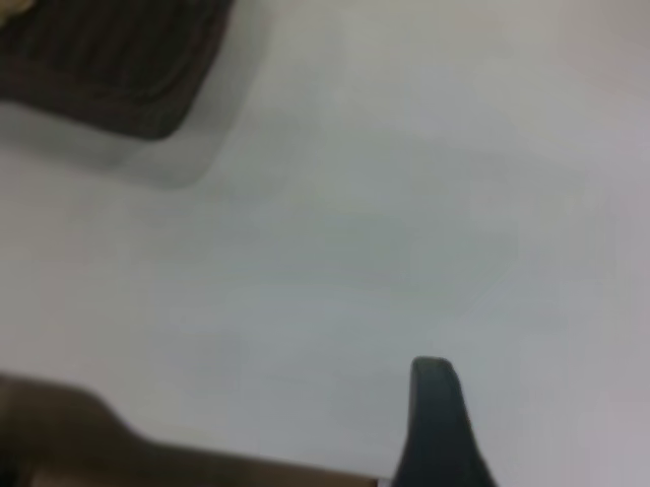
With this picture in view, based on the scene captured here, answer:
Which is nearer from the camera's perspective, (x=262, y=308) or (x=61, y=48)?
(x=262, y=308)

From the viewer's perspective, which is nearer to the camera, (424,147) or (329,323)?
(329,323)

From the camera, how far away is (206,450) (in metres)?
0.40

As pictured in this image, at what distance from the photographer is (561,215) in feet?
1.56

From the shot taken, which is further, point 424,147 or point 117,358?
point 424,147

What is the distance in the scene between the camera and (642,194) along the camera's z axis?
487 millimetres

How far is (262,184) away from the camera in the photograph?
0.48m

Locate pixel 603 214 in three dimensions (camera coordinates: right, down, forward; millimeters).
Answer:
(218, -26, 479)

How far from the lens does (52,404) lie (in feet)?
1.33

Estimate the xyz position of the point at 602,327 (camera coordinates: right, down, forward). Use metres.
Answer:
(0.201, 0.056, 0.443)

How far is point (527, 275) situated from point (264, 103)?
246 millimetres

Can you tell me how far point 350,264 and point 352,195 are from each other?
58 mm

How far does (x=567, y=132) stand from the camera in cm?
50.6

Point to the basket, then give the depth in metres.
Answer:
(112, 61), 0.505 metres

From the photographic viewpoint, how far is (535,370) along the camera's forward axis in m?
0.43

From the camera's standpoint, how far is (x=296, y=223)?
1.521 ft

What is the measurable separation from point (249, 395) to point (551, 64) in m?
0.37

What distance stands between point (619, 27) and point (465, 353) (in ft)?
1.10
